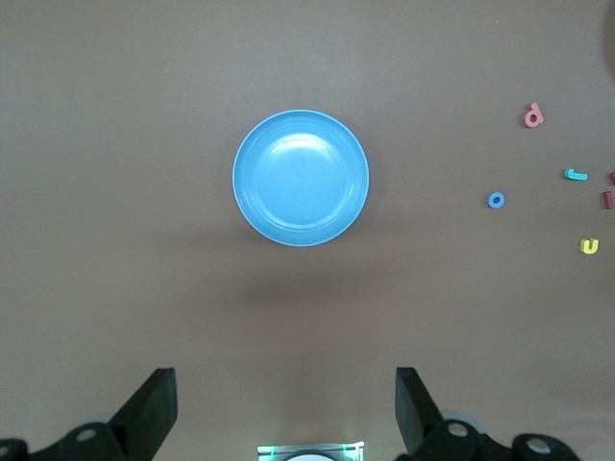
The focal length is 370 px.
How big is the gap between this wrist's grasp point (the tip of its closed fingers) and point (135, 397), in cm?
6.3

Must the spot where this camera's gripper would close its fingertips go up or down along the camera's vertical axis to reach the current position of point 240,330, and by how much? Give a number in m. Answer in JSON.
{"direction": "down", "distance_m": 0.096}

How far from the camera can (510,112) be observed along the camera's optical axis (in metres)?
0.55

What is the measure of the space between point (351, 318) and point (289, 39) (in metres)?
0.43

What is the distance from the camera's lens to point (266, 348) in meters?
0.62

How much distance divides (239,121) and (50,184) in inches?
11.73

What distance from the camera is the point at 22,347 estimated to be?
0.60 m

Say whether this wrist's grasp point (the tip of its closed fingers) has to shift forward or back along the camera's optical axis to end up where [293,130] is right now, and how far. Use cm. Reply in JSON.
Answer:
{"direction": "forward", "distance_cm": 37.4}

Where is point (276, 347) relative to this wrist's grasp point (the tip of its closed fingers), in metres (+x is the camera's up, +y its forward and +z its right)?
(-0.125, 0.455, -0.047)

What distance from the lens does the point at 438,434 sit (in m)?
0.10

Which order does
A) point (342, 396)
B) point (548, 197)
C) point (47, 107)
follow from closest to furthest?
point (47, 107) → point (548, 197) → point (342, 396)

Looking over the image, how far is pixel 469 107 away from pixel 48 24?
23.60 inches

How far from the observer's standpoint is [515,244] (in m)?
0.60

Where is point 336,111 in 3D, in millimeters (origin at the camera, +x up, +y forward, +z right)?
(179, 542, 38)

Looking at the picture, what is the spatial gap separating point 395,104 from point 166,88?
1.080ft

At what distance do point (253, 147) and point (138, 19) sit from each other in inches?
9.03

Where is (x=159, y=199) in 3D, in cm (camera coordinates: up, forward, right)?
(5.3, 56.0, -22.7)

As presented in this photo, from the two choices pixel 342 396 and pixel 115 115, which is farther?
pixel 342 396

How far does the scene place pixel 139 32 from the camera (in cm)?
50.8

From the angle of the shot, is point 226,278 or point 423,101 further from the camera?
point 226,278

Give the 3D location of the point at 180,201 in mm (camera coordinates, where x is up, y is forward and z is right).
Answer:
(51, 561, -197)

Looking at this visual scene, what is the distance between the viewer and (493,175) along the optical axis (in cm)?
57.3

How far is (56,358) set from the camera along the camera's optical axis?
0.61 meters

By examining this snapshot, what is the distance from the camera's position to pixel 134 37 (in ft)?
1.67

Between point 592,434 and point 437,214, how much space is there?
0.53m

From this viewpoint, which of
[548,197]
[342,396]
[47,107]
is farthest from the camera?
[342,396]

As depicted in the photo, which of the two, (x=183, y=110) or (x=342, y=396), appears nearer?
(x=183, y=110)
